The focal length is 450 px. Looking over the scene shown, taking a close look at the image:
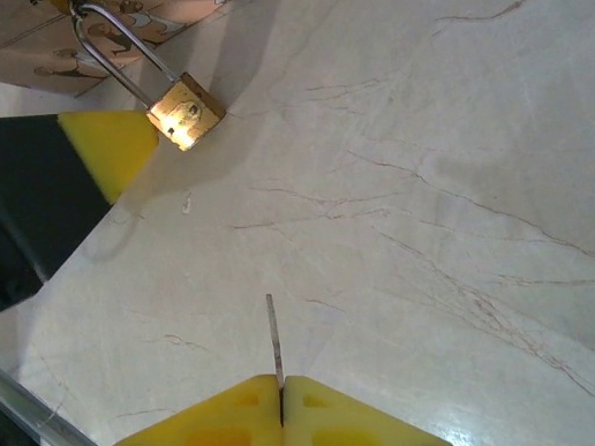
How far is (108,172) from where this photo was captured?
7.06 inches

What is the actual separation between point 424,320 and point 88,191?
5.15 inches

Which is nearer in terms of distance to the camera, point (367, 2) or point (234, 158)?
point (367, 2)

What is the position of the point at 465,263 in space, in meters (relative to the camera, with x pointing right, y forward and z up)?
(0.054, 0.148, -0.013)

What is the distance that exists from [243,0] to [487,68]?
114 mm

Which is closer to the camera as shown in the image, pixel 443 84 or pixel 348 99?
pixel 443 84

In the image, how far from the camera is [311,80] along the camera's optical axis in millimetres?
182

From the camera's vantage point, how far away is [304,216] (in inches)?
7.27

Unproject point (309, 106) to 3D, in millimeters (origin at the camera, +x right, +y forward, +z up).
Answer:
(5, 183, 47)

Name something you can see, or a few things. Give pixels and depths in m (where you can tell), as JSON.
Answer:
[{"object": "worktop", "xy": [465, 160], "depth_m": 0.147}, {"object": "key", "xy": [275, 339]}]

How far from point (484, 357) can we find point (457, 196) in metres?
0.052

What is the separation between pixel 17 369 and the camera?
0.358m

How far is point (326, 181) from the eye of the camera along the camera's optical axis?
0.178 metres

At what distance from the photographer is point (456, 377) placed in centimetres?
15.0

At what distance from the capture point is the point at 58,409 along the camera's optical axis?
318 mm

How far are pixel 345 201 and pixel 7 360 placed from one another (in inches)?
13.98

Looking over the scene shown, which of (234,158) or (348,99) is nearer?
(348,99)

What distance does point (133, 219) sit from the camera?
256 mm
